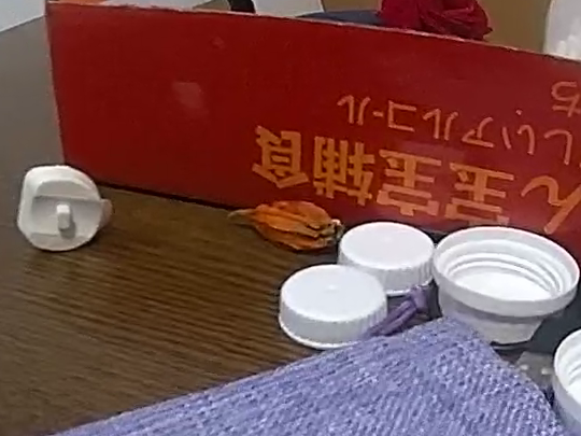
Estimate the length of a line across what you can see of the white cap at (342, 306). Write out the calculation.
True span ≈ 2.8 cm
Edges: (280, 306), (386, 306)
Span in the image = 386 - 280 = 106 px
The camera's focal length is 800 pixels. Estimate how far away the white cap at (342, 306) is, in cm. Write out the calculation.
Depth = focal length * true span / span in the image = 800 * 2.8 / 106 = 21.1 cm
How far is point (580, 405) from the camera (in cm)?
17.1
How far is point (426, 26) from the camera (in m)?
0.330
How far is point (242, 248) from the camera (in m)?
0.257
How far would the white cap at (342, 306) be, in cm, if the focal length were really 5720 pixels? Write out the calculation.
Depth = focal length * true span / span in the image = 5720 * 2.8 / 106 = 151.1 cm
